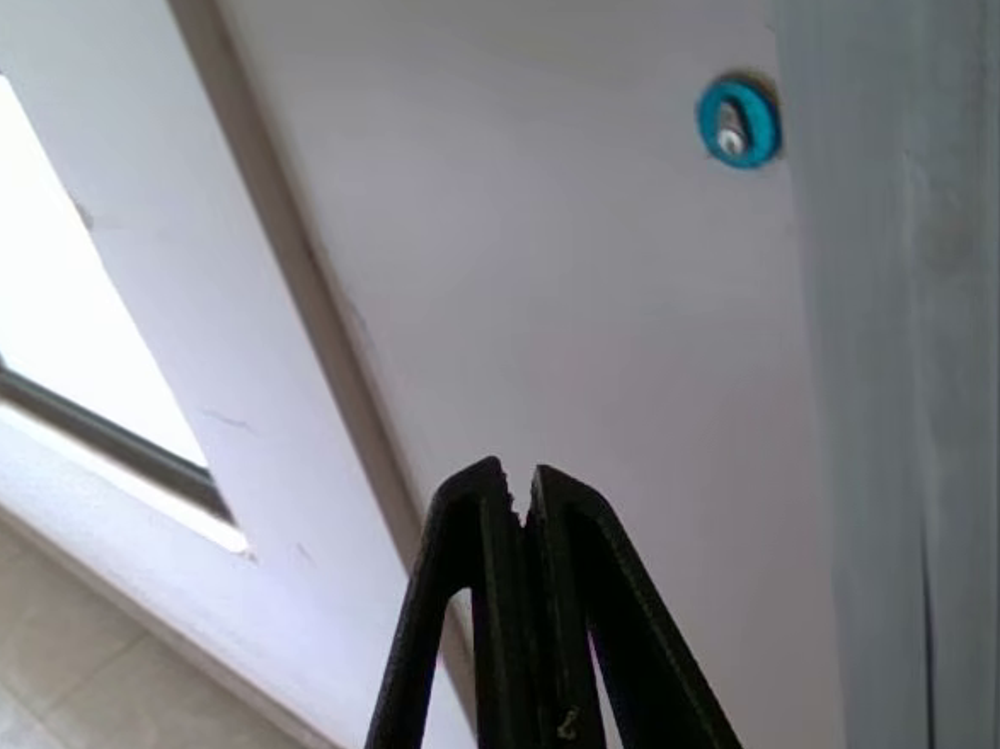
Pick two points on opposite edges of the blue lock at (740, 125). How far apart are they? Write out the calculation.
True size ≈ 4.9 cm
Edge pixels: (740, 74), (740, 167)
Size in the image = 167 − 74 = 93 px
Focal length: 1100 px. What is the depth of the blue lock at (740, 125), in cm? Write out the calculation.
Depth = focal length × true size ÷ size in the image = 1100 × 4.9 ÷ 93 = 58.0 cm
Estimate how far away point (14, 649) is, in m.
2.53
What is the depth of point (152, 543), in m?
1.99
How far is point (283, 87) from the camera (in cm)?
89.9
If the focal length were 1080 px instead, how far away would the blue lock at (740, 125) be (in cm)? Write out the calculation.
Depth = focal length × true size ÷ size in the image = 1080 × 4.9 ÷ 93 = 56.9 cm
